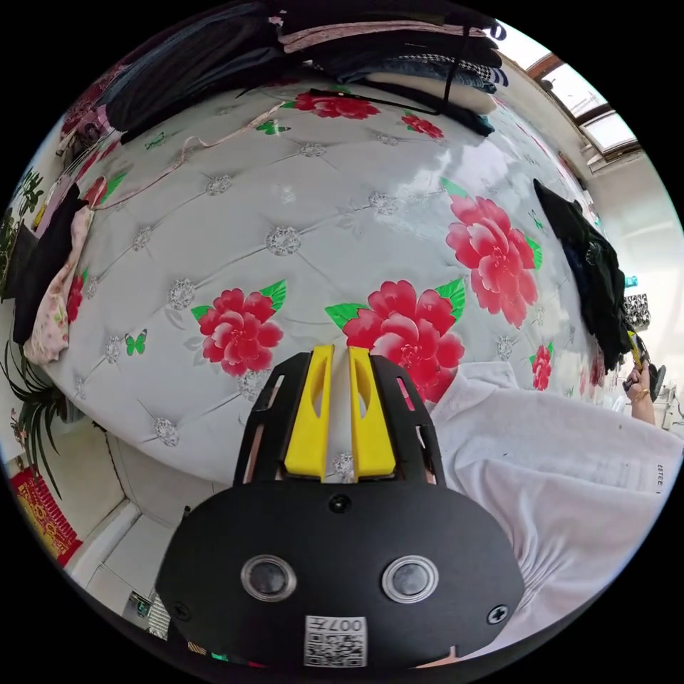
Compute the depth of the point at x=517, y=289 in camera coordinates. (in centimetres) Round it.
28 centimetres
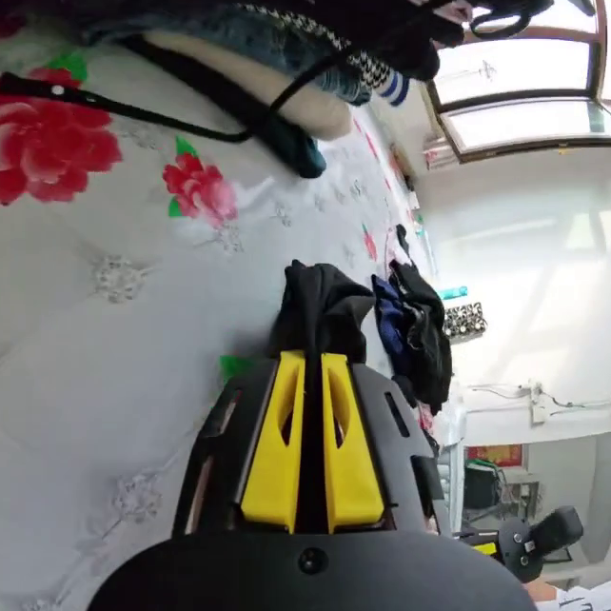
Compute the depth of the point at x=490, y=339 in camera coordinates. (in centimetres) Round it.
202 centimetres
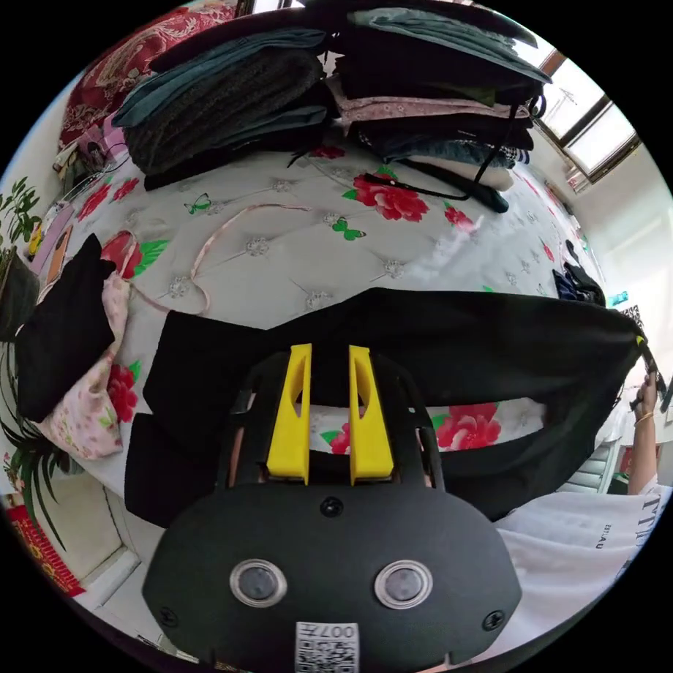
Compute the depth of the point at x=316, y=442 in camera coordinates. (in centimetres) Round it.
26 centimetres
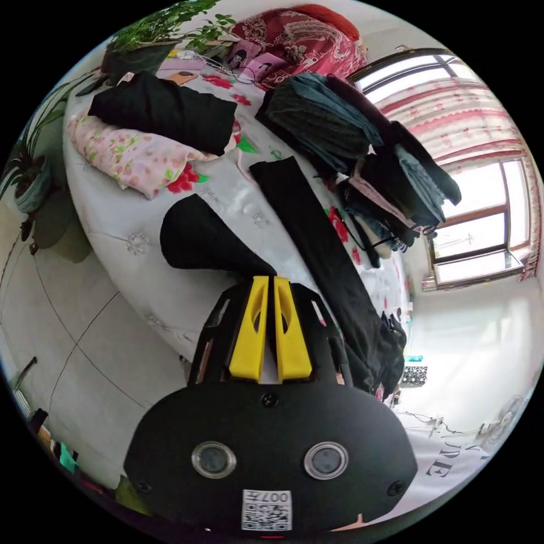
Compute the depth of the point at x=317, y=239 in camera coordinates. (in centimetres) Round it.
52 centimetres
